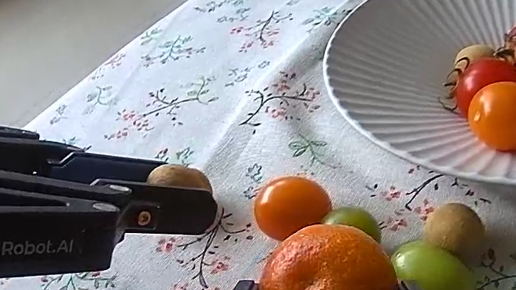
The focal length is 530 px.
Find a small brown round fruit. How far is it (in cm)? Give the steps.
Pixel: (456, 230)
Endpoints: (428, 215), (483, 242)
Size in pixels = √((483 − 428)² + (242 − 215)²) = 61 px
Physical size ≈ 2.5 cm
Distance from the camera = focal length × physical size ÷ size in pixels = 530 × 2.5 ÷ 61 = 21.7 cm
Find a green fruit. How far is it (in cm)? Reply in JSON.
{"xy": [447, 281], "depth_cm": 19.1}
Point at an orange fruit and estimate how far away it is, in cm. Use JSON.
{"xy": [329, 288], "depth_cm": 12.3}
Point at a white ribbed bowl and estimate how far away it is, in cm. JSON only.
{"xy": [388, 59], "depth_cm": 29.0}
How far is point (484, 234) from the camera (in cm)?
22.3
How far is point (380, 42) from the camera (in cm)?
29.8
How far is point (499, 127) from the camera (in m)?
0.218
